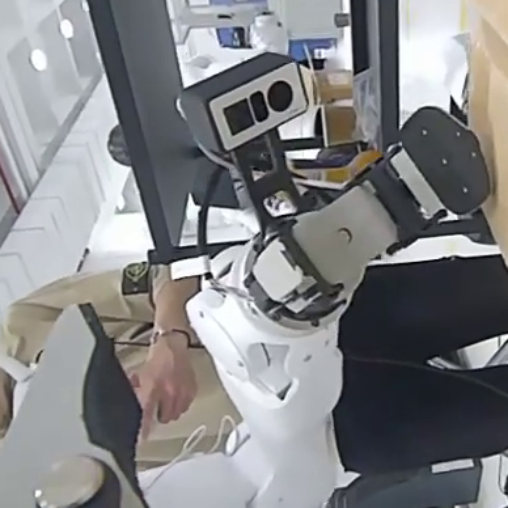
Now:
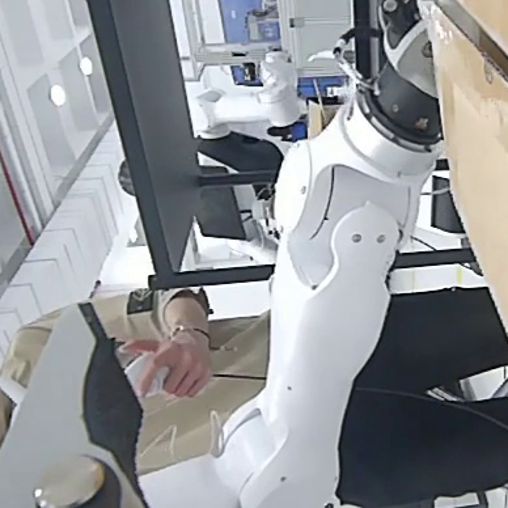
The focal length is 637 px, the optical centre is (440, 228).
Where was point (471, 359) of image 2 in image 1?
[471, 328]
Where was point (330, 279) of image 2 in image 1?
hidden
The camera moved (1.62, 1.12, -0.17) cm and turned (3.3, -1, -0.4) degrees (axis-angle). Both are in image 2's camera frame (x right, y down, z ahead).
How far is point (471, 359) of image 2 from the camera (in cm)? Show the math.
Same point in image 1: (471, 328)
Lens distortion: small
With the camera's turn undone = (471, 328) rotated by (-3.3, 1, 0.4) degrees = (482, 366)
Shift in x = 482 - 471 = 11 px
Pixels from centre = 482 - 440 = 42 px
Depth = (focal length * move right - pixels from centre * move ahead) / shift = (637 * 1.62 - 42 * (-0.17)) / 11 = (1031.94 - (-7.14)) / 11 = 1039.08 / 11 = 94.5 cm
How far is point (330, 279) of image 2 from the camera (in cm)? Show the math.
Same point in image 1: hidden, so can't triangulate
Depth: about 48.9 cm
